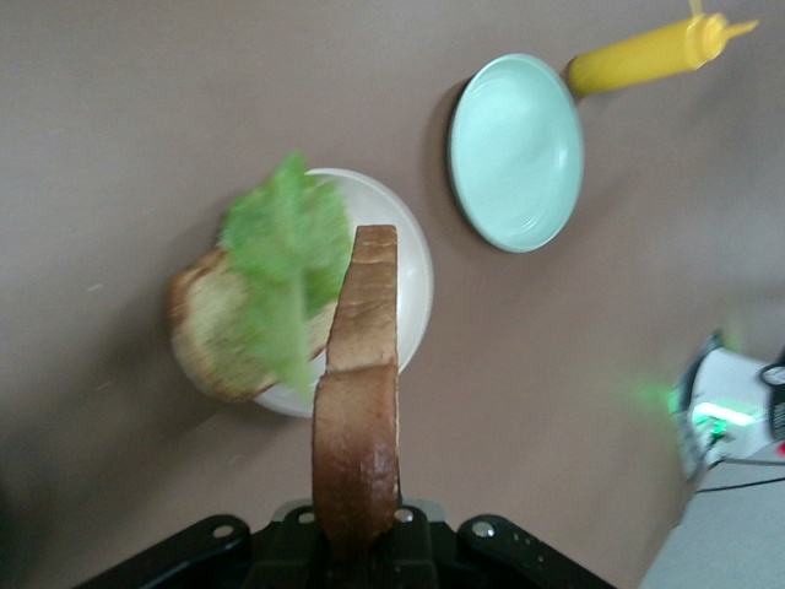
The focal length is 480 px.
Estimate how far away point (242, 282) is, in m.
0.315
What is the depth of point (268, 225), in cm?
32.3
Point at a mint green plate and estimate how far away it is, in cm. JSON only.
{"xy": [516, 138], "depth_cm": 51.0}
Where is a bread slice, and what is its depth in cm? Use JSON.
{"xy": [356, 410], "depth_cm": 10.8}
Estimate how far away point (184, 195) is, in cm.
33.6
